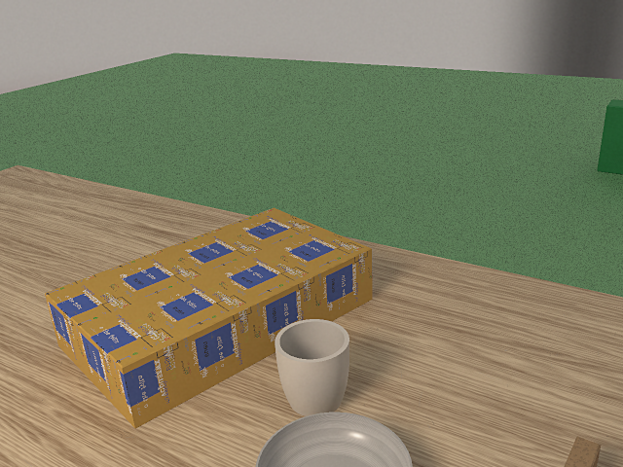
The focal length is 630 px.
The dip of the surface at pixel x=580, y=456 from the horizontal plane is 0°.
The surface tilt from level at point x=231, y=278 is 0°.
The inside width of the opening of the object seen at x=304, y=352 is 4 cm.
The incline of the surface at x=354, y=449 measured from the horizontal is 28°.
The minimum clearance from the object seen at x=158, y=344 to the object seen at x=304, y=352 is 3 cm.
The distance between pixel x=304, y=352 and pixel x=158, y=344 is 9 cm.
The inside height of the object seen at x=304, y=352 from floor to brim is 4 cm.
